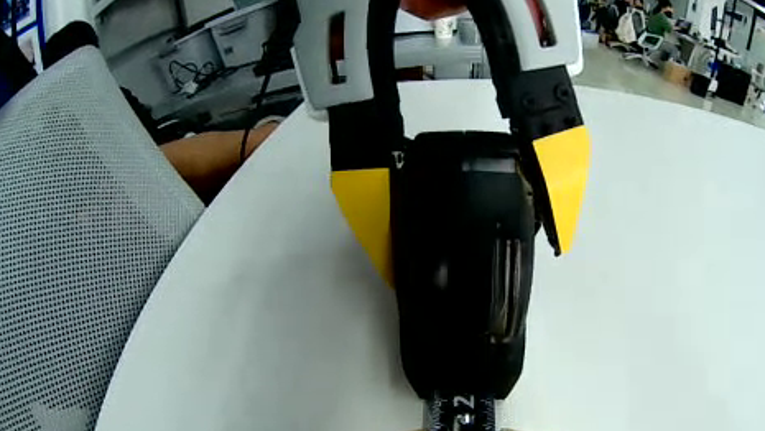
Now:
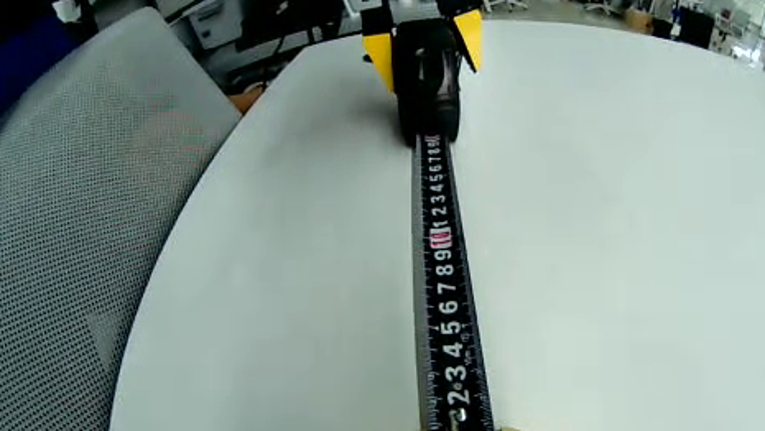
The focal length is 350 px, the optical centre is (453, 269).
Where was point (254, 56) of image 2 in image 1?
[276, 83]
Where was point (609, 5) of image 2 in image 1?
[648, 56]
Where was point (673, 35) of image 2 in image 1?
[710, 91]
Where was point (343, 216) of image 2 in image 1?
out of view
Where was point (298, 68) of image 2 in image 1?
[292, 129]
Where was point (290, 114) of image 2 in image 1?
[254, 228]
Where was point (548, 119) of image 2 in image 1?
[650, 317]
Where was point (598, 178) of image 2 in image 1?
out of view
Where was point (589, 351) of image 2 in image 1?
out of view
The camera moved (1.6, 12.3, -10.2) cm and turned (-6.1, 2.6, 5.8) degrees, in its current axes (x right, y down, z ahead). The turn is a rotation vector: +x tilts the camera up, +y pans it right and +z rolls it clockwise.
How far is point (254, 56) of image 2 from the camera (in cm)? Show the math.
In image 1: (276, 83)
Lens distortion: too large to triangulate
Depth by eye ~ 85.8 cm
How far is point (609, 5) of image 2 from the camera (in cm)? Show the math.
In image 1: (648, 56)
Lens distortion: too large to triangulate
Depth by eye ~ 345.6 cm
